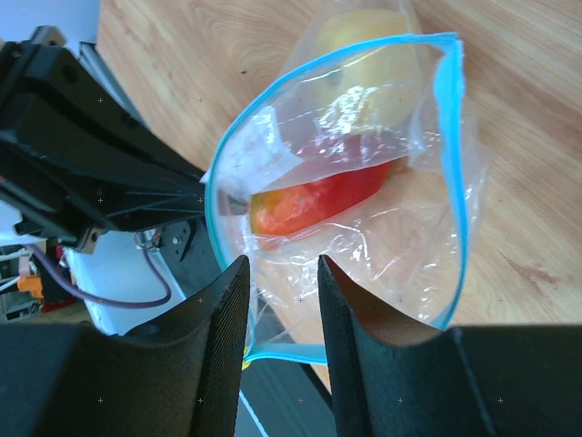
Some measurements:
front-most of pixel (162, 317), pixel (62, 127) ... pixel (162, 317)
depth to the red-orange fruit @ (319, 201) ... 7.9 inches
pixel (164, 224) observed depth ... 8.8 inches
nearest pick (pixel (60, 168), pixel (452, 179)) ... pixel (60, 168)
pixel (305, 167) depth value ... 7.4 inches
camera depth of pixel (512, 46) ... 6.8 inches
